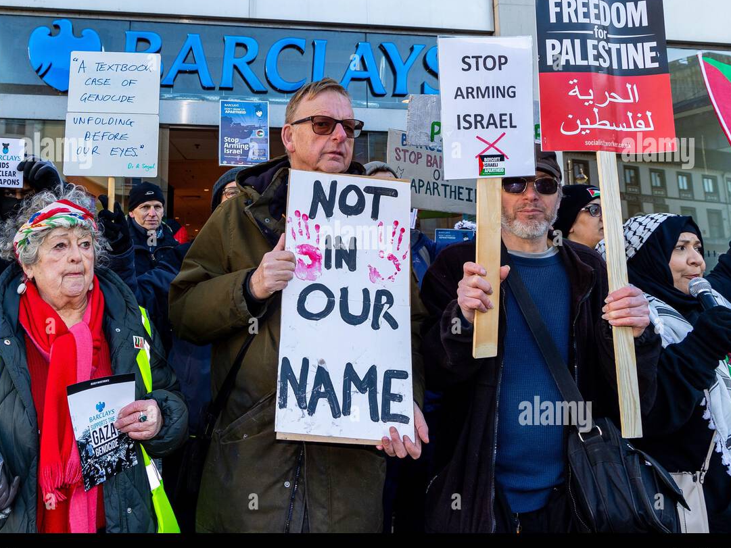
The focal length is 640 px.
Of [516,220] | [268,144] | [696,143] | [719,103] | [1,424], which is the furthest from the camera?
[696,143]

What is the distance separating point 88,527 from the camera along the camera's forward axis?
7.15 ft

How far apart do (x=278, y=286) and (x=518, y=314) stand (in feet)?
2.95

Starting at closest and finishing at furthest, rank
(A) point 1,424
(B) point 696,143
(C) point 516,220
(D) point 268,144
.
(A) point 1,424 → (C) point 516,220 → (D) point 268,144 → (B) point 696,143

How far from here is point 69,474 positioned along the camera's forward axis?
2.15 metres

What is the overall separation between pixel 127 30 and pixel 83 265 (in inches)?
269

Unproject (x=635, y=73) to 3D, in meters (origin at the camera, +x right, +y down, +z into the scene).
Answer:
(1.02, -0.76, 2.45)

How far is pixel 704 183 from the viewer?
920cm

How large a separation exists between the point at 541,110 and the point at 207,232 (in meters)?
1.33

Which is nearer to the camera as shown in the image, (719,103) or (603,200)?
(603,200)

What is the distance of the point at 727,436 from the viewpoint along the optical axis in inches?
104

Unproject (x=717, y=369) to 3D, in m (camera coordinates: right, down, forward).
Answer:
(1.50, 0.41, 2.77)

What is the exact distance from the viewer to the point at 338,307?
7.25 ft

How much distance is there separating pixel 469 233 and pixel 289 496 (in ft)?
10.1

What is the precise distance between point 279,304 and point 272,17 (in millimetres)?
7061

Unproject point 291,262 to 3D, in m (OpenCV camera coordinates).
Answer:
(-0.25, -0.04, 2.14)

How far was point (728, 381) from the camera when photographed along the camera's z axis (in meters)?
2.78

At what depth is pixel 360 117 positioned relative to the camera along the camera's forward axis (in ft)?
28.3

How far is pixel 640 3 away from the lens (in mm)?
2483

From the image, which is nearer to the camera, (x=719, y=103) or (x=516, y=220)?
(x=516, y=220)

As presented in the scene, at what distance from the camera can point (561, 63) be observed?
2.40 meters

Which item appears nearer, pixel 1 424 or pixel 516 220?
pixel 1 424

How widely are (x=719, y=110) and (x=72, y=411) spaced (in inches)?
136
